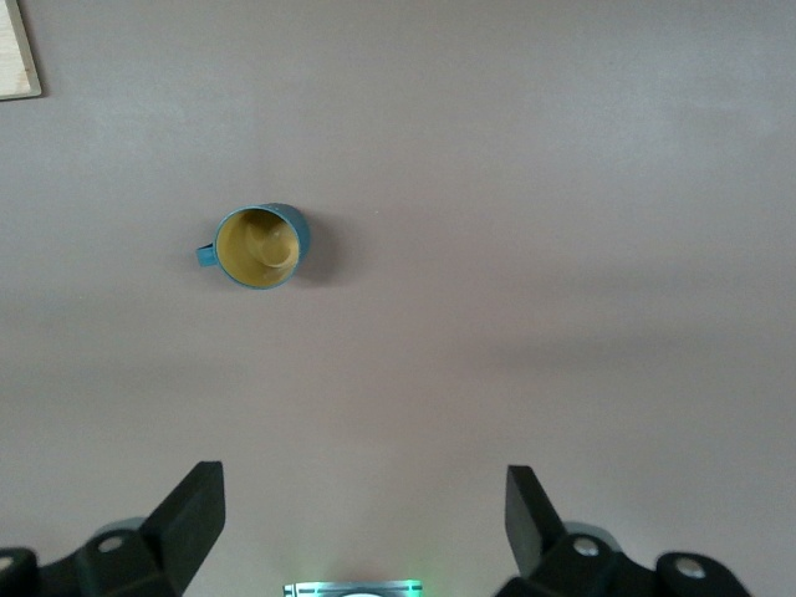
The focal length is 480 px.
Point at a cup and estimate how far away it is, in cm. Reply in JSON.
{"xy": [261, 243], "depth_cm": 55.5}
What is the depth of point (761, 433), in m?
0.631
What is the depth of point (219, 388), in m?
0.601
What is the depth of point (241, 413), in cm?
61.0
